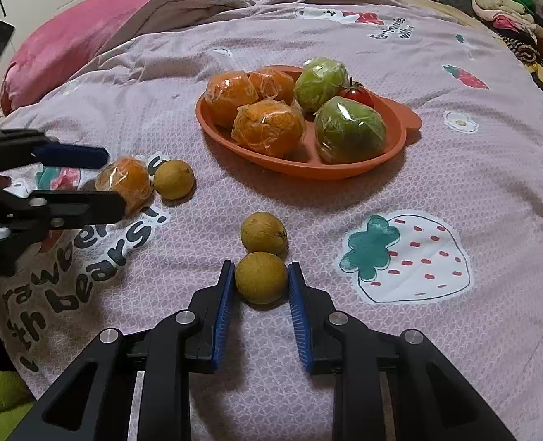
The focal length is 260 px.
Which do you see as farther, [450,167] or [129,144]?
[129,144]

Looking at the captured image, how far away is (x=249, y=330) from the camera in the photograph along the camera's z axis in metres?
0.106

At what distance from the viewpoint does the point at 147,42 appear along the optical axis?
0.963ft

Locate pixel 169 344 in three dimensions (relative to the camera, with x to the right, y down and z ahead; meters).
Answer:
(-0.030, 0.037, 0.064)

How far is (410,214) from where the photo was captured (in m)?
0.126

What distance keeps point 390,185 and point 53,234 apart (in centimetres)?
23.5

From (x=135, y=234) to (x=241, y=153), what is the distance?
0.080 metres

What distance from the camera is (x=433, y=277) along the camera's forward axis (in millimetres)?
109

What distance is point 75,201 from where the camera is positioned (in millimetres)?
97

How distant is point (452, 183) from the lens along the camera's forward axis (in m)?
0.132

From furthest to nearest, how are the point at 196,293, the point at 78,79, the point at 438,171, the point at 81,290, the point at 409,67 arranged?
the point at 78,79 → the point at 409,67 → the point at 438,171 → the point at 81,290 → the point at 196,293

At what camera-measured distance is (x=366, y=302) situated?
0.359ft

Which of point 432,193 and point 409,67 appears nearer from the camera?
point 432,193

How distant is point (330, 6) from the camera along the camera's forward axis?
40.0 centimetres

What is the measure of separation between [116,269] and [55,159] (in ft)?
0.309

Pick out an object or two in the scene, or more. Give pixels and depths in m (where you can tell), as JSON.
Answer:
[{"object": "wrapped orange", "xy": [125, 181], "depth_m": 0.138}, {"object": "pink blanket", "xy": [98, 12]}, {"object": "orange plate", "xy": [264, 165], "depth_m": 0.133}, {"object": "small yellow-brown fruit", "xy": [262, 282], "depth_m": 0.108}]

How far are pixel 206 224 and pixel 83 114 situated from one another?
21.9 cm

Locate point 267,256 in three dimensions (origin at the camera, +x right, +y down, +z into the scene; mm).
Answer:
(-2, 16, 115)
